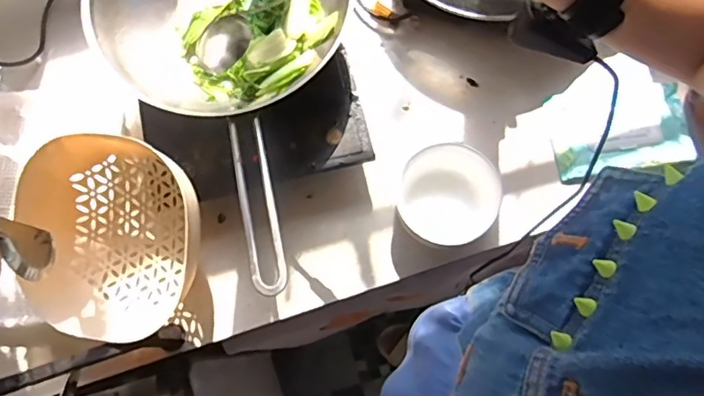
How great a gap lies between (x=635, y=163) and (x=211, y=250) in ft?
1.856

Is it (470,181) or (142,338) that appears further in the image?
(470,181)

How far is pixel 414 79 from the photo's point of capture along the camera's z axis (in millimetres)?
741

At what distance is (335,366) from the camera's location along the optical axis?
1379mm

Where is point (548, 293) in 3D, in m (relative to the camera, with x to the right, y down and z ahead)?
(0.100, 0.049, 0.269)

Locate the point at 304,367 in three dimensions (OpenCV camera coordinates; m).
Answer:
(-0.121, 0.430, 1.354)

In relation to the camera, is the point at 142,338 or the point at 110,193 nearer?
the point at 142,338

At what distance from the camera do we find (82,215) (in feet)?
2.137

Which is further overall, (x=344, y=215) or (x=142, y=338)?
(x=344, y=215)

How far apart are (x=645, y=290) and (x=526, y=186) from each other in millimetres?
481

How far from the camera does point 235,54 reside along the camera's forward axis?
0.599 metres

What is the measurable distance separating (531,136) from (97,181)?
0.562m

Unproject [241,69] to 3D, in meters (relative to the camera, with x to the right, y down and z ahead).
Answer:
(-0.135, -0.158, 0.652)

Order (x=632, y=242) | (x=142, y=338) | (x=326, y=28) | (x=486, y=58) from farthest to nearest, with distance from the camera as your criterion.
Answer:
(x=486, y=58) > (x=326, y=28) > (x=142, y=338) > (x=632, y=242)

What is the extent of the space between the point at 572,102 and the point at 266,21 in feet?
1.388

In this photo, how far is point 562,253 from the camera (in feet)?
0.917

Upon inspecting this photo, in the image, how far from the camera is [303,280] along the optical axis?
2.223 ft

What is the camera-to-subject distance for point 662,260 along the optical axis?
23.9 centimetres

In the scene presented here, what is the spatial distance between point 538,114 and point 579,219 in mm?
474

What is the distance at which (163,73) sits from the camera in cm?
64.4

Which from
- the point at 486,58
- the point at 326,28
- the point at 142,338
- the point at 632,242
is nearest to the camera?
the point at 632,242

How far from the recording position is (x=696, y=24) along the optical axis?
37.2cm

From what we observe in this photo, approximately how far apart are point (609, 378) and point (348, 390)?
48.46 inches
